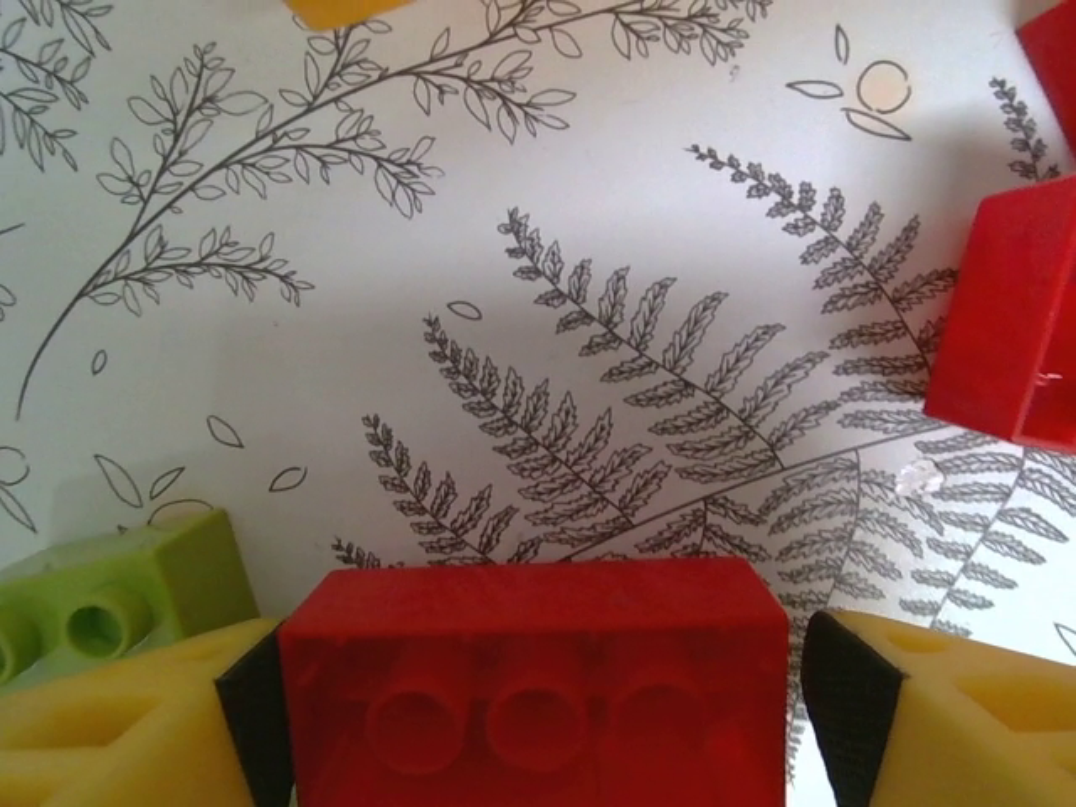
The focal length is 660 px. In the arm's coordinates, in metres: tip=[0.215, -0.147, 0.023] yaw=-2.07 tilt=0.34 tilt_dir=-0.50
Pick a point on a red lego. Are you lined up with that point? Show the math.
Red lego: pixel (562, 685)
Spot straight below the gripper: (556, 644)
Offset right in the picture ~ 0.000 m
Offset up in the picture ~ 0.004 m
Picture right, in the arm's axes = (cos(yaw), sin(yaw)) = (cos(-2.07), sin(-2.07)) = (-0.479, -0.878)
Picture up, in the arm's axes = (-sin(yaw), cos(yaw)) = (0.878, -0.479)
Move = offset right * picture right + offset up * picture up = 0.000 * (-0.479, -0.878) + 0.004 * (0.878, -0.479) = (0.004, -0.002) m
Goal = tip + move = (0.215, -0.147) + (0.004, -0.002) = (0.219, -0.149) m
Length of the move = sqrt(0.004**2 + (-0.002)**2) = 0.004 m
Lined up (within 0.02 m)? 0.004 < 0.02, so yes
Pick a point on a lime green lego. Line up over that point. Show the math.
Lime green lego: pixel (88, 604)
Spot straight below the gripper: (556, 644)
Offset right in the picture ~ -0.060 m
Offset up in the picture ~ 0.012 m
Picture right, in the arm's axes = (cos(yaw), sin(yaw)) = (cos(-2.07), sin(-2.07)) = (-0.479, -0.878)
Picture up, in the arm's axes = (-sin(yaw), cos(yaw)) = (0.878, -0.479)
Move = offset right * picture right + offset up * picture up = -0.060 * (-0.479, -0.878) + 0.012 * (0.878, -0.479) = (0.039, 0.047) m
Goal = tip + move = (0.215, -0.147) + (0.039, 0.047) = (0.254, -0.100) m
Length of the move = sqrt(0.039**2 + 0.047**2) = 0.061 m
Lined up before the move (within 0.02 m)? 0.061 >= 0.02, so no
